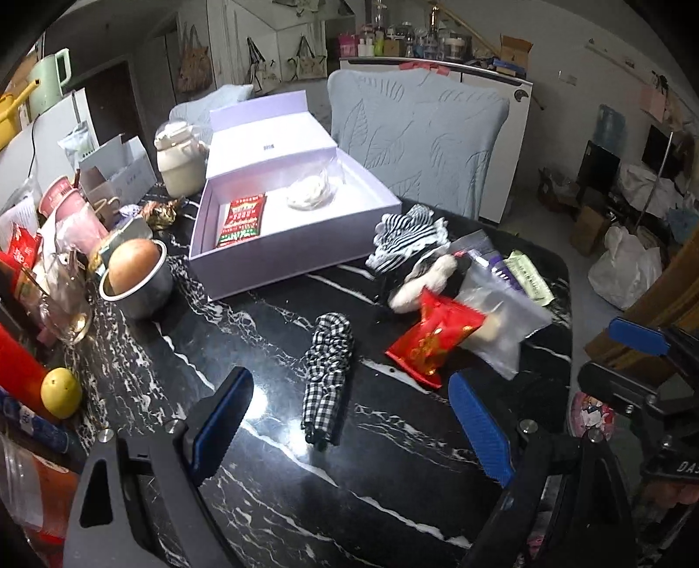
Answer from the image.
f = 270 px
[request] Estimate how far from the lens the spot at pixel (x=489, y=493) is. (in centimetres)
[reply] 13.0 cm.
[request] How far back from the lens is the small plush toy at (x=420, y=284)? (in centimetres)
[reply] 20.3 cm.
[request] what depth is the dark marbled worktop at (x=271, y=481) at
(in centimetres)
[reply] 14.8 cm.
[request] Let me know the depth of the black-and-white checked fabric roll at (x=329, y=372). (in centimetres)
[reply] 18.4 cm.
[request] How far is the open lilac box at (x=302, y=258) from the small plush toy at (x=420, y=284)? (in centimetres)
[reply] 12.3 cm.
